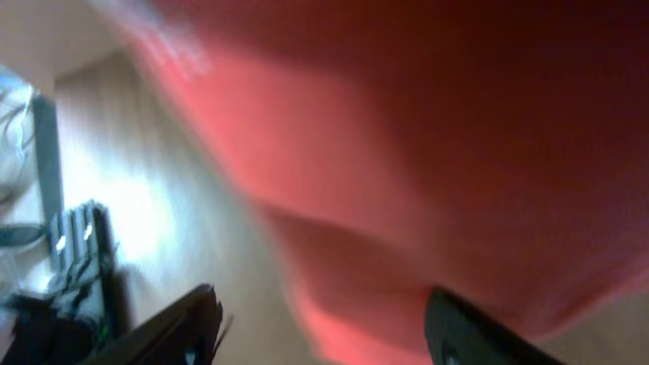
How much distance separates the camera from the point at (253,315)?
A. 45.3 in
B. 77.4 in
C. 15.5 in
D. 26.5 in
C
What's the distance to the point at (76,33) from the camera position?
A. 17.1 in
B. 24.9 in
B
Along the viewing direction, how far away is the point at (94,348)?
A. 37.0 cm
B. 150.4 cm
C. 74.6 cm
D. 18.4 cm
A
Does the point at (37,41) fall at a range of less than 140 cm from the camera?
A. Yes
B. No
A
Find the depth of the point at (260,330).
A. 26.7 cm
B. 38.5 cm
B
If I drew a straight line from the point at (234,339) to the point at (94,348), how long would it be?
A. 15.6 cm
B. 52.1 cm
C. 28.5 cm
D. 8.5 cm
A
